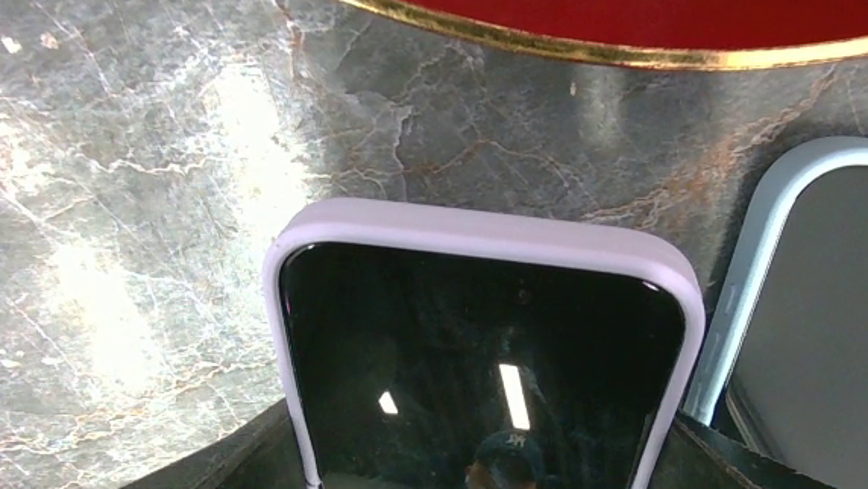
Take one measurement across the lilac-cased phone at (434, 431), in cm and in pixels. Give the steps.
Actual size ≈ 7.3 cm
Endpoints: (291, 415), (656, 458)
Apparent size = √((656 - 291)² + (458 - 415)²) = 368 px
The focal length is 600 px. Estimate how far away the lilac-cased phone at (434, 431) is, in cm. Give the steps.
Distance from the camera = focal length × actual size / apparent size = 600 × 7.3 / 368 = 11.9 cm
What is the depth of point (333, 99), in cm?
11.6
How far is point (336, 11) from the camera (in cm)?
10.8
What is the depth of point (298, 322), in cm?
10.4
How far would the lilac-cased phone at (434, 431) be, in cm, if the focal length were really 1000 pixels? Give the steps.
Distance from the camera = focal length × actual size / apparent size = 1000 × 7.3 / 368 = 19.8 cm
